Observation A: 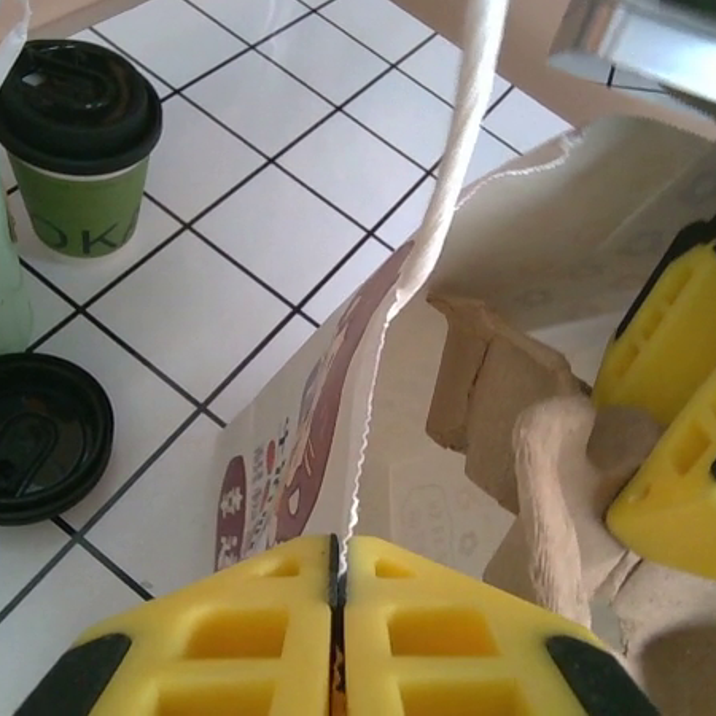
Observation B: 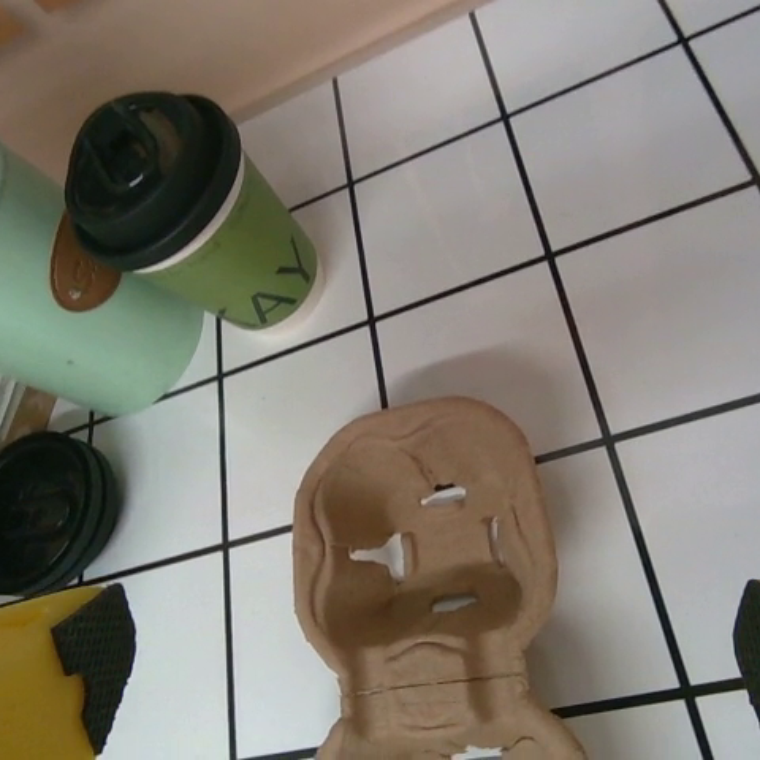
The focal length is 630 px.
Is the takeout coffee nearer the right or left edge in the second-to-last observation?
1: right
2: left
2: left
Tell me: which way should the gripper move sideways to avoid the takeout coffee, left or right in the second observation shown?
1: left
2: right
2: right
